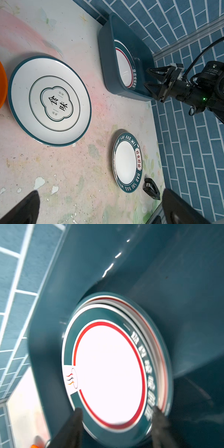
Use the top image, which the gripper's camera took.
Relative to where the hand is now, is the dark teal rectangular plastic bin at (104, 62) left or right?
Right
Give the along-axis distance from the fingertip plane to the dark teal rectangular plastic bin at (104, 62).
37.9 centimetres
